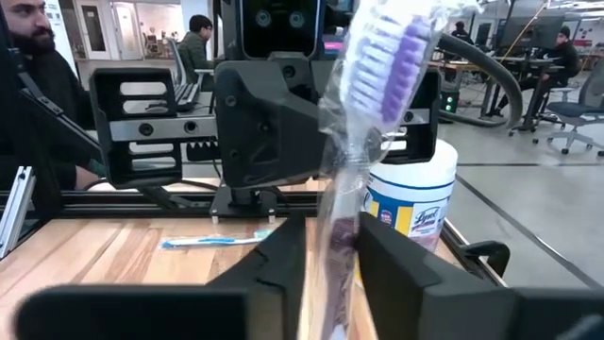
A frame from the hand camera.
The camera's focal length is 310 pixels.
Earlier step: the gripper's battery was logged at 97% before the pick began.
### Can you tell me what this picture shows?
A gripper holds a toothbrush in clear plastic above a wooden table, with black robotic equipment and a white tub behind it.

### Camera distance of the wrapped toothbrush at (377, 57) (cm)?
8

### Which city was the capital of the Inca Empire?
Cusco

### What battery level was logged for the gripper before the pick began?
The battery was logged at 97%.

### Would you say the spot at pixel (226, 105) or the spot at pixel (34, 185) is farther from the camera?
spot at pixel (34, 185)

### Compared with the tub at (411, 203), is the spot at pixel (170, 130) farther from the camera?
No.

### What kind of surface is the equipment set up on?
It is set up on a light wooden tabletop.

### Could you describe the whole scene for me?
In the foreground, dark gripper fingers hold a purple and white toothbrush in clear plastic, while a blue and white toothbrush lies on the wooden tabletop. Black robotic equipment and a white tub with a blue, yellow and white label stand behind. Further back is a large open room with a pale floor, where several people are sitting.

